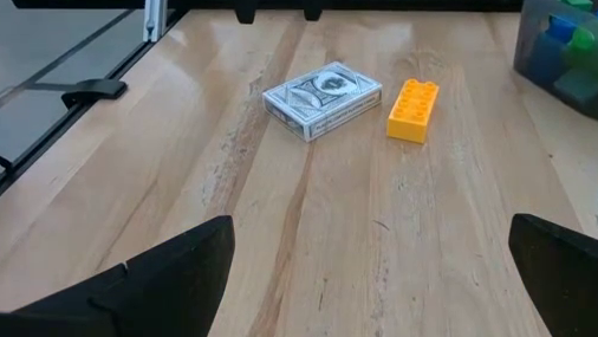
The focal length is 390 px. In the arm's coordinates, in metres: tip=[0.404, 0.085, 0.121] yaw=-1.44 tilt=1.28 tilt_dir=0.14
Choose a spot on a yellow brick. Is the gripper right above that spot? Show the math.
Yellow brick: at (413, 109)
Spot straight below the gripper: below the picture
Gap right in the picture ≈ 0.052 m
Gap up in the picture ≈ 0.209 m
Picture right, in the arm's axes = (cos(yaw), sin(yaw)) = (cos(-1.44), sin(-1.44)) = (0.130, -0.991)
Picture up, in the arm's axes = (-sin(yaw), cos(yaw)) = (0.991, 0.130)
Move = gap right × picture right + gap up × picture up = 0.052 × (0.130, -0.991) + 0.209 × (0.991, 0.130) = (0.214, -0.024) m
Goal = tip + move = (0.404, 0.085) + (0.214, -0.024) = (0.618, 0.061) m
Length of the move = √(0.214² + (-0.024)²) = 0.215 m
Lined up (within 0.02 m)? 0.215 ≥ 0.02, so no
